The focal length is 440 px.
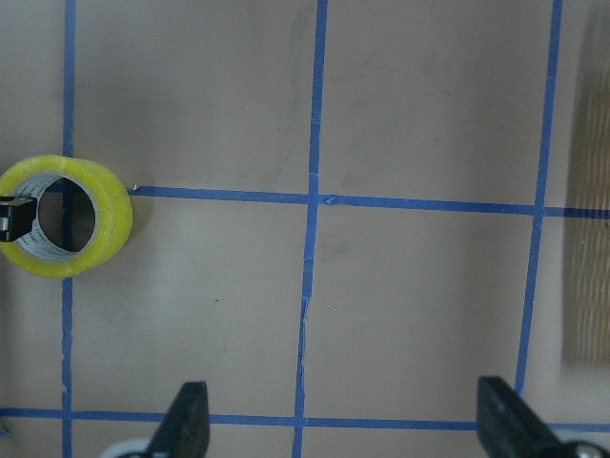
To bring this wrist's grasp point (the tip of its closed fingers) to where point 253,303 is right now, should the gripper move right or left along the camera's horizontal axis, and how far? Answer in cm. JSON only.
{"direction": "left", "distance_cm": 7.1}

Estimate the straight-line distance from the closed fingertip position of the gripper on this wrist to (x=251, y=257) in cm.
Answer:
30.5

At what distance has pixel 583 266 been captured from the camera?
0.472 m

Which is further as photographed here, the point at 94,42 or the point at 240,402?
the point at 240,402

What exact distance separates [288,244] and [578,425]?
0.385 m

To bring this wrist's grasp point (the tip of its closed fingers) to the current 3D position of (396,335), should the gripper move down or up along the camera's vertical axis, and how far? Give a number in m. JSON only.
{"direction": "down", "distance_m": 0.057}

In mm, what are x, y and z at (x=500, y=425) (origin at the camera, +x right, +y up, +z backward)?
(55, -58, -128)

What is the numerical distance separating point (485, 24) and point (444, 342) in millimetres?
330

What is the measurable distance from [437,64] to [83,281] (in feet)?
1.383

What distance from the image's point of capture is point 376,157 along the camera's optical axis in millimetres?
449

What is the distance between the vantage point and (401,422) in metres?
0.481

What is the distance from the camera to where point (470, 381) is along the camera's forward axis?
48.1 cm

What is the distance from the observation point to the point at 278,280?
1.505ft

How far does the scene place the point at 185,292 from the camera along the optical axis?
456mm

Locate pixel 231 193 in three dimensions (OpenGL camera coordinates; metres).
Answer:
(-0.081, 0.033, -0.447)

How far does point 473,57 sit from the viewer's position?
0.442 m

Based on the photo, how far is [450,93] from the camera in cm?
44.5

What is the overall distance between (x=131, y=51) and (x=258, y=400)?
0.379m

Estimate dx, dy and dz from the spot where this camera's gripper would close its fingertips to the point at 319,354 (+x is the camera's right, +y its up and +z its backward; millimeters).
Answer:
(-1, -77, -310)

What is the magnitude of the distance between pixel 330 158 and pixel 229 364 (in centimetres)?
24.0

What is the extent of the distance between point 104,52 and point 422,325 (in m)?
0.425

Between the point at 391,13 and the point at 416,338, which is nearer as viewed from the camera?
the point at 391,13

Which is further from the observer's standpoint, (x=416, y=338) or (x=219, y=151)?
(x=416, y=338)

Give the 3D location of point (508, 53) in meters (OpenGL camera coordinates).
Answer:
(0.200, 0.174, -0.444)

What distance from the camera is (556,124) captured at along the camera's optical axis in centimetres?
45.4
